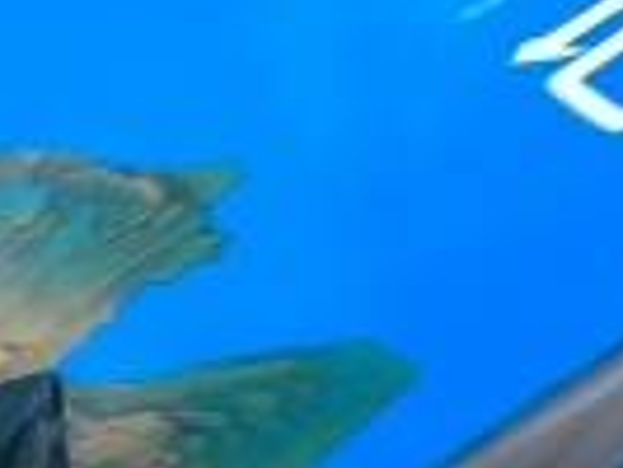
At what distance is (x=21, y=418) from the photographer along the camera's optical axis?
3.40 inches

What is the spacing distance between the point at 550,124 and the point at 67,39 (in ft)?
0.263

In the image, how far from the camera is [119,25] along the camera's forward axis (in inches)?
6.86

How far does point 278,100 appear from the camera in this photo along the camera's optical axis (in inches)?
6.30

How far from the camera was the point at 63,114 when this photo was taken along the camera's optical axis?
0.539 ft

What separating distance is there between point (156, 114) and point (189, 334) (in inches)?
1.61

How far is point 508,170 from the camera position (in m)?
0.145

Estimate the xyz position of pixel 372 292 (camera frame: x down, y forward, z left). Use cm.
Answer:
(0.8, 13.7, -0.8)

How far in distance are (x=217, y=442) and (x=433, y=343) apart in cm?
3.0

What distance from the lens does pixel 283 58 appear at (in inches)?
6.51

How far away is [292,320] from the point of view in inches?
5.37

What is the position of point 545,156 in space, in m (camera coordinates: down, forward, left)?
(-0.011, 0.146, -0.033)

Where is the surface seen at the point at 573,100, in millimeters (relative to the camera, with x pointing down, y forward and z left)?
(-19, 151, -38)

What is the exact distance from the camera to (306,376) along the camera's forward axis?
0.131 metres

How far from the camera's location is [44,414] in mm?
90
